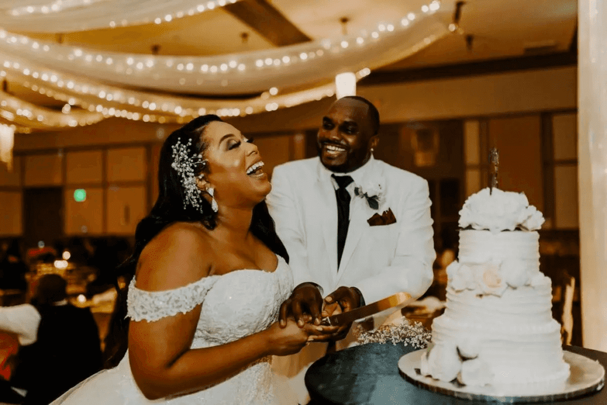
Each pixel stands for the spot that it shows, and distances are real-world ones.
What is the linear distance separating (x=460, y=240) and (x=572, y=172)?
714 centimetres

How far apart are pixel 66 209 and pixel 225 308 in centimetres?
1071

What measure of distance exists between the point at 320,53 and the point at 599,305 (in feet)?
8.80

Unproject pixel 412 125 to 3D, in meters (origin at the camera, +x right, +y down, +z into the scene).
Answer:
(1.66, -1.17, 8.77)

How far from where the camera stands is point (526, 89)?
27.0 ft

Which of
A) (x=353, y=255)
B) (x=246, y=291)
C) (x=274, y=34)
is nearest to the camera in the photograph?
(x=246, y=291)

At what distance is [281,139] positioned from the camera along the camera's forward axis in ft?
31.8

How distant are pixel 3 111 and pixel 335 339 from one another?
5.19m

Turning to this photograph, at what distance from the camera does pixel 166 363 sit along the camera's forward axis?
1.69 metres

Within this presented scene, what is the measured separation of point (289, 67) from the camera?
4637 mm

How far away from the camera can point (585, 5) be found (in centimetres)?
295

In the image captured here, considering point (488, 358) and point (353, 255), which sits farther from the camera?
point (353, 255)

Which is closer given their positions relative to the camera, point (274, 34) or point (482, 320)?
point (482, 320)

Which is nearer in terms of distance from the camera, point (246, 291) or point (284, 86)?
point (246, 291)

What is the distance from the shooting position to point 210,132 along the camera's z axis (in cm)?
197

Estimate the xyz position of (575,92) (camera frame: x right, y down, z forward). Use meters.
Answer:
(3.75, -1.51, 7.93)

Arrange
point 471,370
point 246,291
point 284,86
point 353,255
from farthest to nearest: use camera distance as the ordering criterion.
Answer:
point 284,86 > point 353,255 > point 246,291 > point 471,370

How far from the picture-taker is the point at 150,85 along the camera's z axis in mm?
4754

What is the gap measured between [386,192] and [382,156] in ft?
21.1

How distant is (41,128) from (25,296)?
1992 millimetres

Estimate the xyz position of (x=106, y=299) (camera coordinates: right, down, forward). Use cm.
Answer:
(-204, 100, 597)

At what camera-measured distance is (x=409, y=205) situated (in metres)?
2.62

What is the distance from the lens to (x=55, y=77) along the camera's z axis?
462 cm
